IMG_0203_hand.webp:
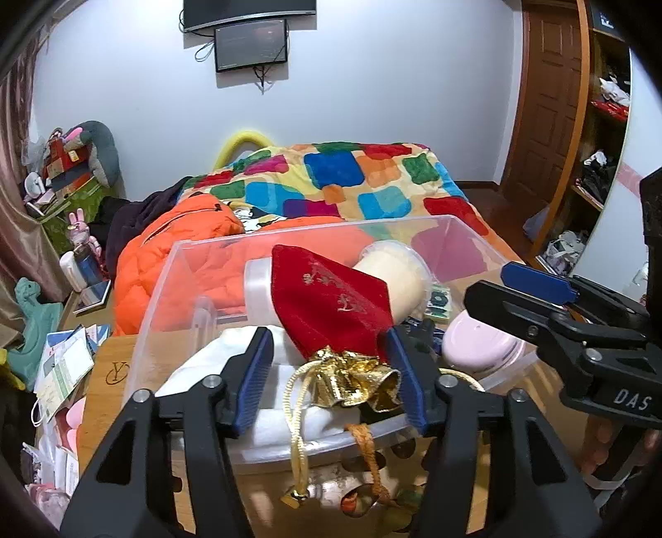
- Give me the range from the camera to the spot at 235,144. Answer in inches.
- 52.1 inches
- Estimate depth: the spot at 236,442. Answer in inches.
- 2.6 inches
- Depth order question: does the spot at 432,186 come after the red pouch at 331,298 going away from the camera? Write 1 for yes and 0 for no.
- 1
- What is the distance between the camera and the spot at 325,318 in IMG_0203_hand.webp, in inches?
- 4.4 inches
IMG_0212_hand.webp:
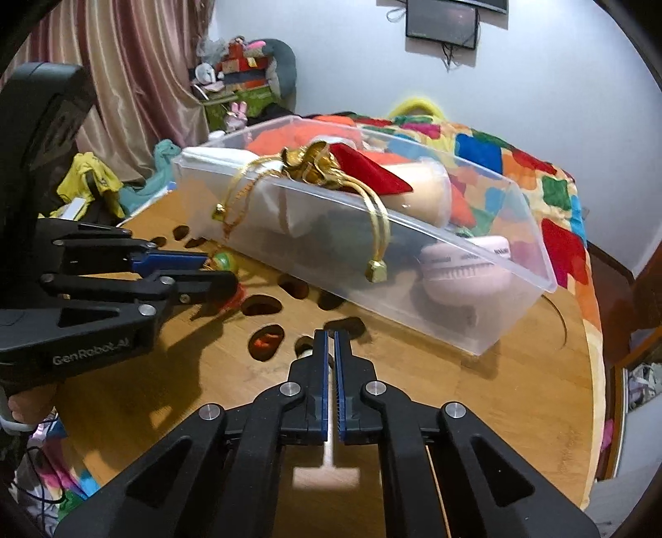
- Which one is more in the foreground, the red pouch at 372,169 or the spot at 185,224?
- the red pouch at 372,169
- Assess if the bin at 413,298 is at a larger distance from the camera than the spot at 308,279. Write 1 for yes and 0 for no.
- 0
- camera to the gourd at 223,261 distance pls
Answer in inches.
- 5.7 inches
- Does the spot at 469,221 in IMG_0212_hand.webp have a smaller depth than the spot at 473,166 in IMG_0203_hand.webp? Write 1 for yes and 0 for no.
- 1
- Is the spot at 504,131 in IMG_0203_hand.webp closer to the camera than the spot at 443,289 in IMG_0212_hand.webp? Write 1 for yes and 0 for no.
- 0
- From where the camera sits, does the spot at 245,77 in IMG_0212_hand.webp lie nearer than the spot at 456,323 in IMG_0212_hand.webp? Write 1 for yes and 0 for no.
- 0
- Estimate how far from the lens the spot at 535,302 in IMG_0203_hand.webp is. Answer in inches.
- 3.2 inches
